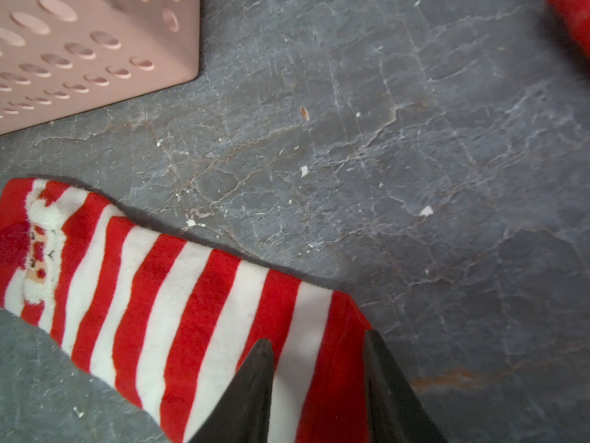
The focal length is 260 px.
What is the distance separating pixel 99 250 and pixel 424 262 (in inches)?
6.46

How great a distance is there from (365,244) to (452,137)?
0.052 m

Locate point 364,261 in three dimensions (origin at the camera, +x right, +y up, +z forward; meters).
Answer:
(0.029, -0.015, 0.103)

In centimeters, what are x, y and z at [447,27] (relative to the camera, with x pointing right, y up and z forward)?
(6.3, 7.4, 9.7)

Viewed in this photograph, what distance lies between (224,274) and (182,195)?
4.9 centimetres

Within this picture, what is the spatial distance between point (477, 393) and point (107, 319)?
16.8cm

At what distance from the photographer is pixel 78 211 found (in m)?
0.157

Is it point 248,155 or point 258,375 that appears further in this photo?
point 248,155

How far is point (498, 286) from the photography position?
8.5 centimetres

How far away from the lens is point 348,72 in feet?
0.365

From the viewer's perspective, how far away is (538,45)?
8.5 centimetres

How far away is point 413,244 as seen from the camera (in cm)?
9.7

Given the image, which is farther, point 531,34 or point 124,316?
point 124,316

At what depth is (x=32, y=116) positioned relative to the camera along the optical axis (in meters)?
0.172

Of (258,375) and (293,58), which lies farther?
(293,58)

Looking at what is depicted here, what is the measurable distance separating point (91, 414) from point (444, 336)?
0.185m

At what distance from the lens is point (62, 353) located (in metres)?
0.163

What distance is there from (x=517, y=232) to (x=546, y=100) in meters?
0.046

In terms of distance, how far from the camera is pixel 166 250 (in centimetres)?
13.2

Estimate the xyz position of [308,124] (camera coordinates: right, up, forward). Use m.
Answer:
(0.007, 0.042, 0.117)

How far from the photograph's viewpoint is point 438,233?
0.094m
